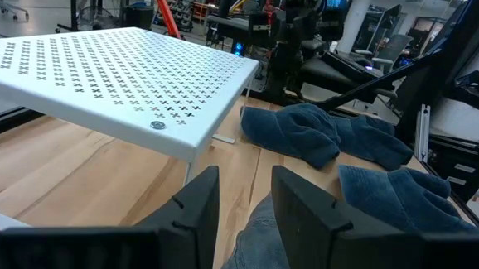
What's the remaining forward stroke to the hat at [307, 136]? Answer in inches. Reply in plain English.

Around 12.4 inches to go.

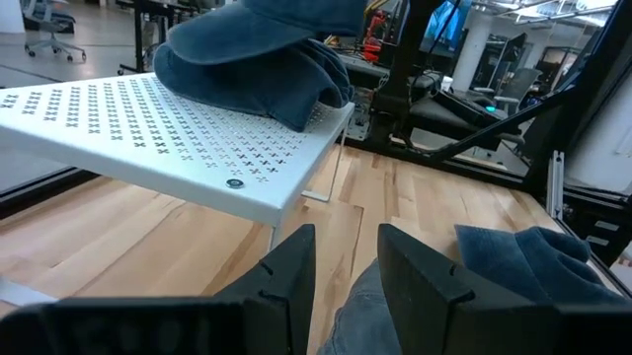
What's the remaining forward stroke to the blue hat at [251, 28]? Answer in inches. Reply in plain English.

Around 9.0 inches to go.

